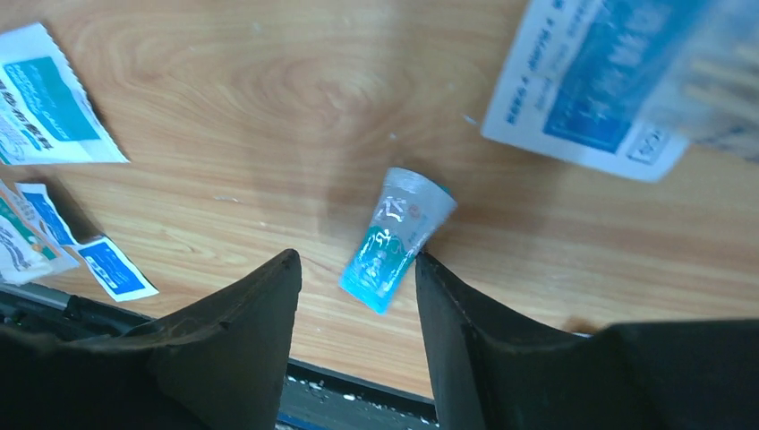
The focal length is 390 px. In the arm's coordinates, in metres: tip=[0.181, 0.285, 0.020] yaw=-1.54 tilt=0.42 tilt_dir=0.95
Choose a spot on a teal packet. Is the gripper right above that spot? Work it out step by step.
Teal packet: at (414, 205)
Where the gripper would land: (360, 259)
Error right in the picture ≈ 0.020 m
Error up in the picture ≈ 0.029 m
Picture right, in the arm's axes = (cos(yaw), sin(yaw)) = (cos(-1.54), sin(-1.54)) = (0.031, -1.000)
Picture up, in the arm's axes = (-sin(yaw), cos(yaw)) = (1.000, 0.031)
Move = error right · picture right + error up · picture up = 0.020 · (0.031, -1.000) + 0.029 · (1.000, 0.031) = (0.030, -0.019) m
Goal = tip + move = (0.181, 0.285) + (0.030, -0.019) = (0.211, 0.266) m
Distance to move = √(0.030² + (-0.019)²) = 0.036 m
Lined up (within 0.02 m)? 0.036 ≥ 0.02, so no
